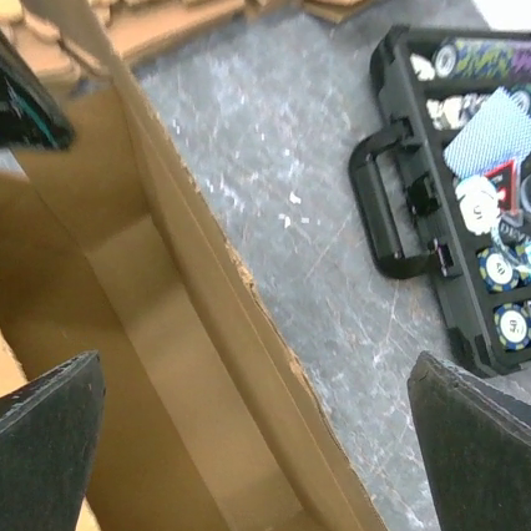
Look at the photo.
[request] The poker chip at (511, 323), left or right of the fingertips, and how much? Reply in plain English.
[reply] 21.4cm right or so.
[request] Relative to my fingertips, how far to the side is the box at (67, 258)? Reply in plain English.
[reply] Something like 13.3cm left.
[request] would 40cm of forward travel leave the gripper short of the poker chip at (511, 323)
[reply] no
